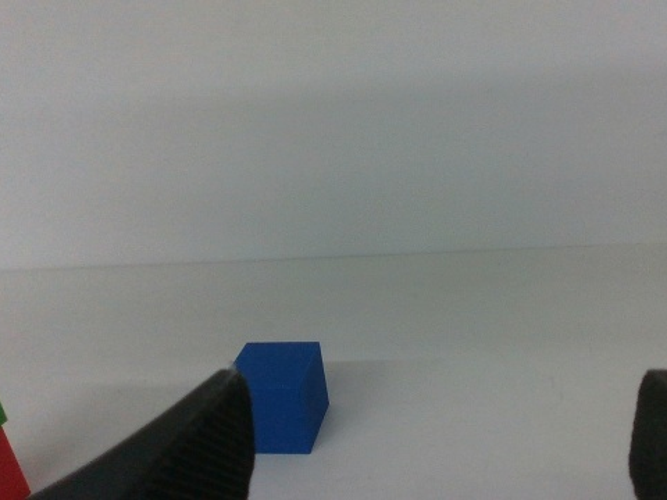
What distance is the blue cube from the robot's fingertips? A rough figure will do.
approximately 11in
